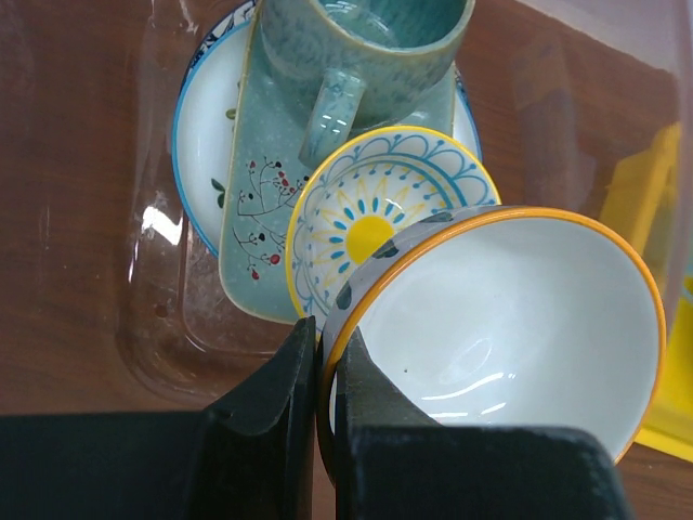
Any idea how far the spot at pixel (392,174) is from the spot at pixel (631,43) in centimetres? Roughly 32.6 centimeters.
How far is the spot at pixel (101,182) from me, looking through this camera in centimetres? Roughly 29.1 centimeters.
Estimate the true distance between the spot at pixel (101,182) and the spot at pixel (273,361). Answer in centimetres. Roughly 25.5 centimeters.
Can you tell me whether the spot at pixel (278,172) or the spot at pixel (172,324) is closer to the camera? The spot at pixel (278,172).
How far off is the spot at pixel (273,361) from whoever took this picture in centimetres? Roughly 10.6 centimeters.
